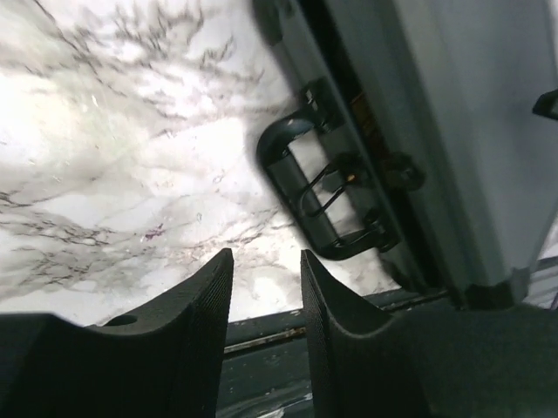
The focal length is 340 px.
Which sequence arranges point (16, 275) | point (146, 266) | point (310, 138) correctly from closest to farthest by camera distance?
point (16, 275) → point (146, 266) → point (310, 138)

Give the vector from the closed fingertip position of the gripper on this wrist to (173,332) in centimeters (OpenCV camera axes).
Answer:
(-1.4, 0.4, -8.3)

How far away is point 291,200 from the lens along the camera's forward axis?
269mm

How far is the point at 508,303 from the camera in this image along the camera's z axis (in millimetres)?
270

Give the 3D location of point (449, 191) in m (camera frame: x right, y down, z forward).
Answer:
(0.120, -0.016, 0.243)

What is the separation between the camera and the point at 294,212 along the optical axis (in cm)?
27.4

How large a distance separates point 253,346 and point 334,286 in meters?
0.22

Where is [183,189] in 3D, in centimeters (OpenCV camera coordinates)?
(-7.0, -1.7, 24.2)

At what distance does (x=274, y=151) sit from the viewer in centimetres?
25.1

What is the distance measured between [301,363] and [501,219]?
0.22 metres

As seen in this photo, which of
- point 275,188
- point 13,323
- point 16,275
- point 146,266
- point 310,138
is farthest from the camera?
point 310,138

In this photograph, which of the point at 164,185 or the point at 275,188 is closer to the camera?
the point at 164,185

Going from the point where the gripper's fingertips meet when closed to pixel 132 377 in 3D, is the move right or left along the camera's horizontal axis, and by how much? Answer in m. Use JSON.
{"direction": "left", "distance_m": 0.017}

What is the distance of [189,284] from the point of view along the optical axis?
10.3 cm

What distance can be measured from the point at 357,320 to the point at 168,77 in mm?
212

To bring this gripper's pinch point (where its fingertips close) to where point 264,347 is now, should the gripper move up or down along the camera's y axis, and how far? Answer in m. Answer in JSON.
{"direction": "down", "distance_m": 0.099}

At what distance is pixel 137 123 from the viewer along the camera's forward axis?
8.67 inches

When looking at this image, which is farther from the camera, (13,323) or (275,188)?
(275,188)

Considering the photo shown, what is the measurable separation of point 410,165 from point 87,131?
20.9cm

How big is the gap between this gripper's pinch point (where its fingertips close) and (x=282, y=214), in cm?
14.1

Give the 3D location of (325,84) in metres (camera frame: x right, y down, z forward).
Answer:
(0.030, -0.088, 0.234)

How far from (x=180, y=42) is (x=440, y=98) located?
175mm

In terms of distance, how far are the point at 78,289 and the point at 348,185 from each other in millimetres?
209

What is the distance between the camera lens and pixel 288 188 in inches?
10.42

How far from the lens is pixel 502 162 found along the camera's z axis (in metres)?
0.27

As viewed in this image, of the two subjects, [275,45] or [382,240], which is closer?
[275,45]

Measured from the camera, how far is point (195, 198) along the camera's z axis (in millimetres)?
247
